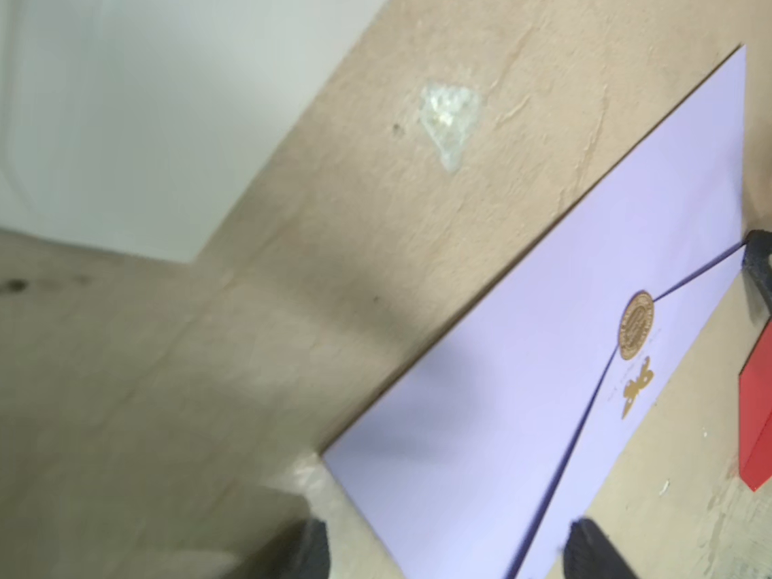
**Question:** Is the round gold seal farther from the gripper's fingertips than 0.2m, taking the shortest straight path? (Y/N)
**Answer:** N

**Question:** If the round gold seal were slid to the lilac envelope, which way would it move in the image, down or up?
**Answer:** down

**Question:** In terms of the image's left and right, which way does the round gold seal go to reach the lilac envelope?
**Answer:** left

